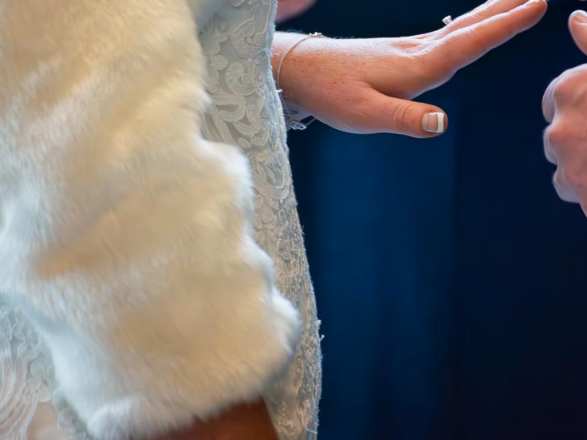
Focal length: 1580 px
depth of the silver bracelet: 89.0 centimetres
